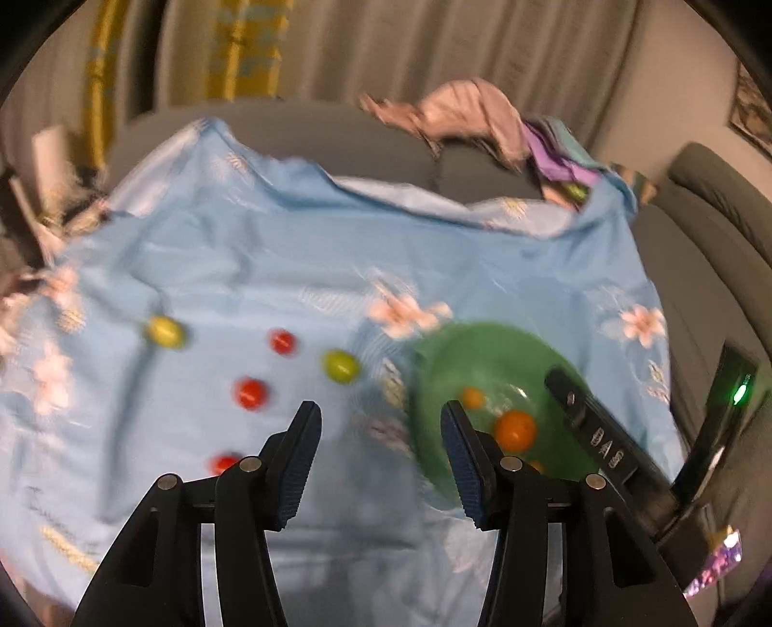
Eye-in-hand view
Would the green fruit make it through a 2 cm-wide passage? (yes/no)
No.

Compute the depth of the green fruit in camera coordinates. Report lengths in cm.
29.2 cm.

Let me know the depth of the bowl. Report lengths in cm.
31.2 cm.

